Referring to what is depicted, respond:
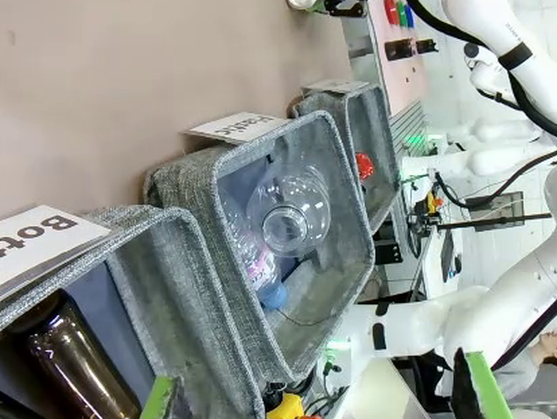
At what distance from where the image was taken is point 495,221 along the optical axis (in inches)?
101.66

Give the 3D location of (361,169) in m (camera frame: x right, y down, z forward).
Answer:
(0.146, -0.073, 0.859)

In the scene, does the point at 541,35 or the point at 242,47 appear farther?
the point at 541,35

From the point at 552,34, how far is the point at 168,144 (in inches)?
127.16

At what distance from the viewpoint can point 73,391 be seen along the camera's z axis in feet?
0.961

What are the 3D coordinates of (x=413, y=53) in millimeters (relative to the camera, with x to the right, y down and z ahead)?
(591, -701, 2042)

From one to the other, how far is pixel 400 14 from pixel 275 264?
1874mm

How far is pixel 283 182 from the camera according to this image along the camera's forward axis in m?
0.651

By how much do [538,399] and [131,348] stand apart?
12.162 feet

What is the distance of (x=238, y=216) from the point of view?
56.3 cm

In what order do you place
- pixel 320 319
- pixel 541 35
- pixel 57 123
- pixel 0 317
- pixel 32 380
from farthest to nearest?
pixel 541 35, pixel 320 319, pixel 57 123, pixel 32 380, pixel 0 317

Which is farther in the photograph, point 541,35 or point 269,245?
point 541,35

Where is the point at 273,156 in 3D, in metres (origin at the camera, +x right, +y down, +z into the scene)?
(-0.006, -0.069, 0.643)

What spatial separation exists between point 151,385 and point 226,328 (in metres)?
0.092

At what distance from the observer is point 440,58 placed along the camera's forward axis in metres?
3.188

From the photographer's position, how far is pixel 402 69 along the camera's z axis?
2.075m

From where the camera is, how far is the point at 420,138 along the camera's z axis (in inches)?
98.41

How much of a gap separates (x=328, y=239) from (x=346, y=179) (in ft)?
0.302

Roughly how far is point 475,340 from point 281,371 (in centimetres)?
54.9

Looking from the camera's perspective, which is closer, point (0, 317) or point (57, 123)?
point (0, 317)

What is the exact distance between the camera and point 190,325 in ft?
1.314

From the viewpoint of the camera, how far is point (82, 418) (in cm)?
29.9

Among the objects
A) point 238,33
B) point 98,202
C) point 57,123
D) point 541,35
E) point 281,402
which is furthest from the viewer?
point 541,35
